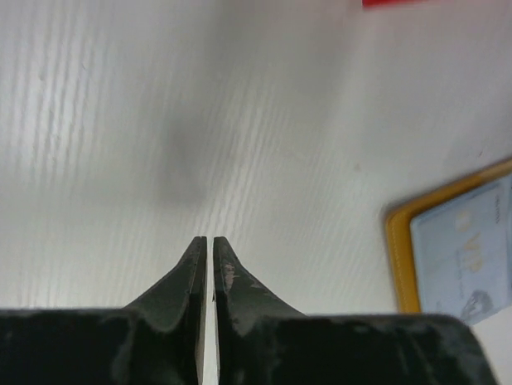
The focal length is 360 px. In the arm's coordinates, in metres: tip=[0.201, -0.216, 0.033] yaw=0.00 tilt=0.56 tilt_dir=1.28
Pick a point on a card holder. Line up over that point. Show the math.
Card holder: at (470, 232)
Where the gripper would land: (200, 220)
Gap right in the image ≈ 0.149 m
Gap up in the image ≈ -0.016 m
Image right, in the arm's axes = (cos(yaw), sin(yaw)) = (cos(0.00), sin(0.00)) = (1.000, 0.000)
Image up, in the arm's axes = (-sin(yaw), cos(yaw)) = (0.000, 1.000)
Move = gap right × image right + gap up × image up = 0.149 × (1.000, 0.000) + (-0.016) × (0.000, 1.000) = (0.149, -0.016) m
Goal = tip + move = (0.201, -0.216) + (0.149, -0.016) = (0.350, -0.232) m
Distance to move = √(0.149² + (-0.016)²) = 0.150 m
Lined up to begin with (within 0.02 m)? 0.150 ≥ 0.02, so no
